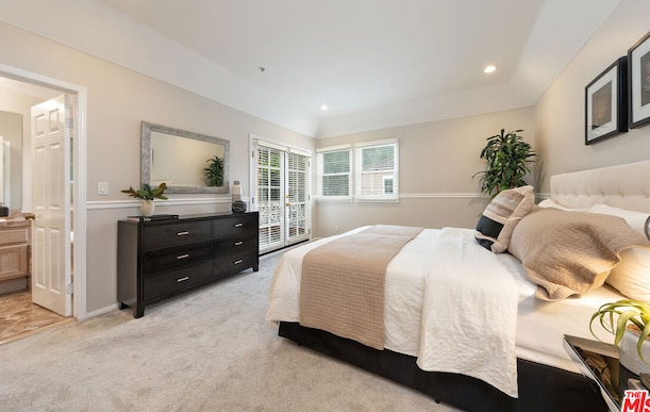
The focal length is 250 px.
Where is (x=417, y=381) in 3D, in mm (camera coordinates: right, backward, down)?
(521, -1352, 984)

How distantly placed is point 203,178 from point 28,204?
2124 millimetres

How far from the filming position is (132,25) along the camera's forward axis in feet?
7.89

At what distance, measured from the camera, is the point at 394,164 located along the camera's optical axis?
4.66 meters

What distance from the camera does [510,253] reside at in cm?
164

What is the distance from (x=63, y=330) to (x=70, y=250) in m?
0.67

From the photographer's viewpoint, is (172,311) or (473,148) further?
(473,148)

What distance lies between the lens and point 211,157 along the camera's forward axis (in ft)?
11.0

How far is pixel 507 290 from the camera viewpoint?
110 cm

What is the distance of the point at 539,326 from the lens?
3.45 feet

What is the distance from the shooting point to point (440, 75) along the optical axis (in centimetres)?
336

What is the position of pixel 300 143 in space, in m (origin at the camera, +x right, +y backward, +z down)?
(-0.50, -5.10, -1.29)

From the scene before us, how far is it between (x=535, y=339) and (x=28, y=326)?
3.63 metres

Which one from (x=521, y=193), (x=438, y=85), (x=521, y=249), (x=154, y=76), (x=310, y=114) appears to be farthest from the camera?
(x=310, y=114)

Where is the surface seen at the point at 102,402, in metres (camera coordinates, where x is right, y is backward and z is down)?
(-1.20, -1.34, 1.06)

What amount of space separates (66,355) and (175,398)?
3.41 ft

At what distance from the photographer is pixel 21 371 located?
5.19 ft

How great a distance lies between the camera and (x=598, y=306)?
0.97 metres

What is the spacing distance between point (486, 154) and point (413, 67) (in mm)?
1680

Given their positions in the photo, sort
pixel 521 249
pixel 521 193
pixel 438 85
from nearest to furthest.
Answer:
pixel 521 249 < pixel 521 193 < pixel 438 85

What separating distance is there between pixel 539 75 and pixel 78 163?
487cm

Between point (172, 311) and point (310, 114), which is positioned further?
point (310, 114)

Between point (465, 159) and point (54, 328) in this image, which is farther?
point (465, 159)
